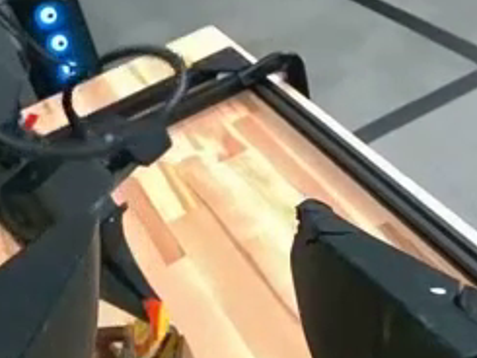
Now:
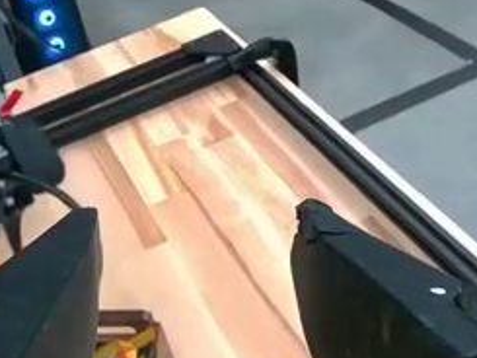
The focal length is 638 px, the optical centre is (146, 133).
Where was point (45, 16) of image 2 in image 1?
[57, 41]
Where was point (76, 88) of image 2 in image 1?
[91, 111]
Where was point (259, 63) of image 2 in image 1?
[269, 77]
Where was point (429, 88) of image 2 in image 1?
[442, 94]
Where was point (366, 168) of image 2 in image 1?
[381, 177]
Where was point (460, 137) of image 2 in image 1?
out of view
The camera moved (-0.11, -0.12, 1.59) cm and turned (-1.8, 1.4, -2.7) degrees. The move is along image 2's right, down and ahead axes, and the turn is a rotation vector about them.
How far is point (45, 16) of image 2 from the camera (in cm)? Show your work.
Match in image 1: (57, 41)
Lens distortion: small
With the camera's turn undone = (57, 41) rotated by (1.8, -1.4, 2.7) degrees = (46, 16)
Disparity in x = 46 − 45 = 1 px, too small to triangulate
Estimated depth ≈ 232.3 cm
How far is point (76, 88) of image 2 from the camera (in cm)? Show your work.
Match in image 1: (91, 111)
Lens distortion: small
With the camera's turn undone = (91, 111) rotated by (1.8, -1.4, 2.7) degrees = (77, 88)
Disparity in x = 77 − 76 = 1 px, too small to triangulate
Estimated depth ≈ 84.8 cm
